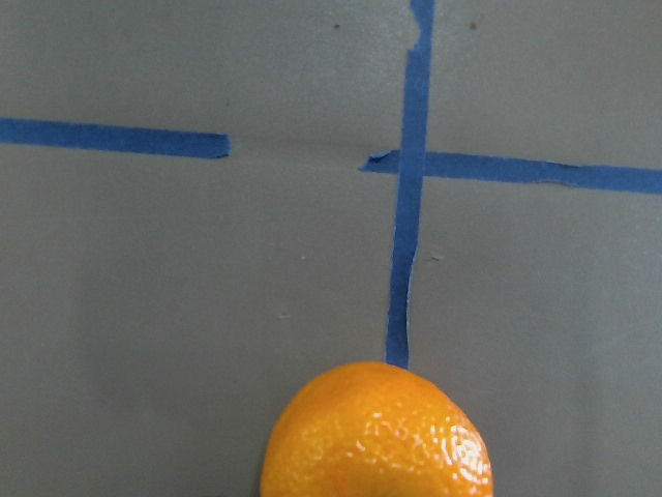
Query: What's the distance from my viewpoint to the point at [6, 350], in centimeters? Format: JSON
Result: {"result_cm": 18.3}
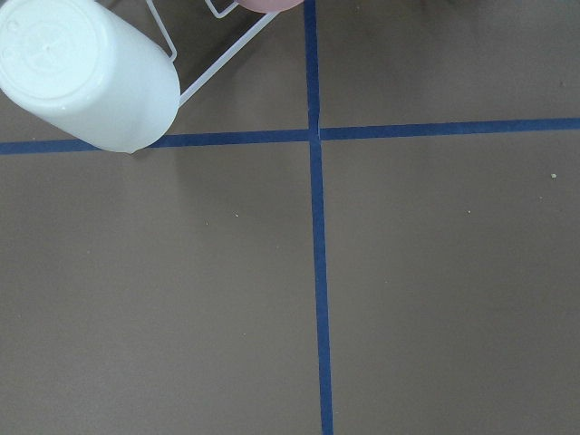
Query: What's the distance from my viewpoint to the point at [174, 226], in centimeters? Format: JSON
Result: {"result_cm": 34.7}
